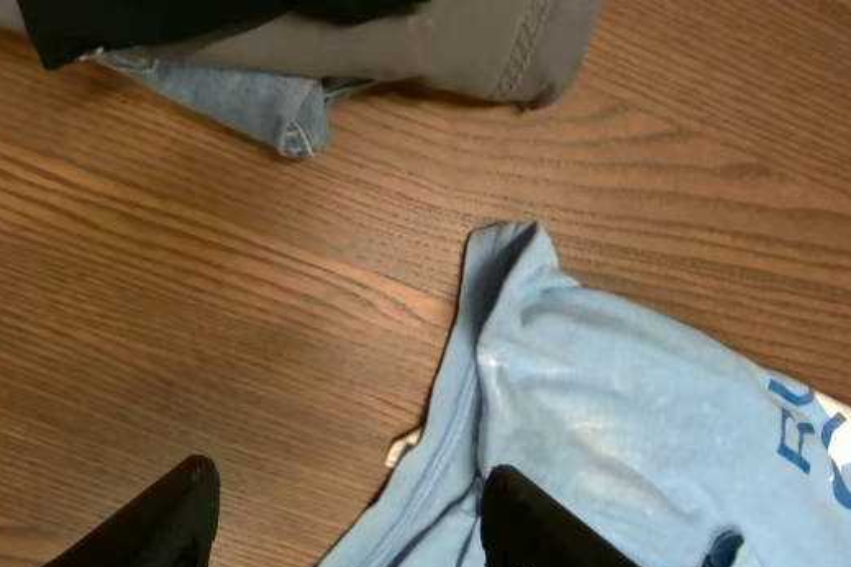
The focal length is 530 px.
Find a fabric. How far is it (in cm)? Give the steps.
Location: (496, 49)
Edge pixels: (195, 54), (582, 54)
Size in pixels = 582 - 195 = 387 px
Real size: about 15.5 cm
Distance = focal length * real size / size in pixels = 530 * 15.5 / 387 = 21.2 cm
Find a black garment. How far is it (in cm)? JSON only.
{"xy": [74, 27], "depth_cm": 16.2}
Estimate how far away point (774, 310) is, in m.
0.277
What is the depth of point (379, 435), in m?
0.258
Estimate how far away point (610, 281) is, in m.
0.266
